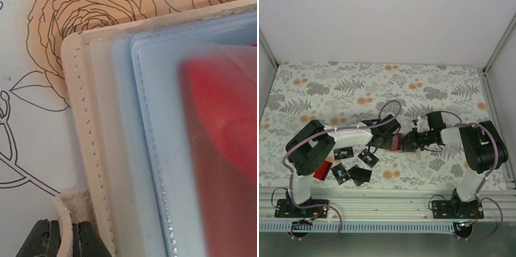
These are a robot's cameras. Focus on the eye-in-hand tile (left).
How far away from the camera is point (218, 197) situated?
101 millimetres

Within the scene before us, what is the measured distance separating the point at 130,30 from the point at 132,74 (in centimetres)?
1.2

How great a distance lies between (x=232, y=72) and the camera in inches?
3.88

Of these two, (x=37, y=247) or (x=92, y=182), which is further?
(x=92, y=182)

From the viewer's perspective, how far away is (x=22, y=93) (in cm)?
9.4

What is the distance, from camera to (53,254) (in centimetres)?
7.5

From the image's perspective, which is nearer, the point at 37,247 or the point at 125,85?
the point at 37,247

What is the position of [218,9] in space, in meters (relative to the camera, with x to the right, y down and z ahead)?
(0.024, -0.032, 0.103)

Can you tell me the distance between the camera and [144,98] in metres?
0.096

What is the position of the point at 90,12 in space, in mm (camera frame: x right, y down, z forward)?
(-10, -31, 96)

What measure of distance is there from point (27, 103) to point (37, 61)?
1.2 cm

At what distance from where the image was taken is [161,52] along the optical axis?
0.096 metres

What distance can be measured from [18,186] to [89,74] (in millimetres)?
36

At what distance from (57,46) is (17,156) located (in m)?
0.032

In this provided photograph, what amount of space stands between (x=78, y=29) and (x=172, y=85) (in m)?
0.029

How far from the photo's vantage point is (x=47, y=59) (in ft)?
0.311

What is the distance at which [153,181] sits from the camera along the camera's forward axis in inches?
3.89

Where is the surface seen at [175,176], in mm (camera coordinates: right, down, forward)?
(12, 12, 99)

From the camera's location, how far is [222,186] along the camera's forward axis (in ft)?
0.330
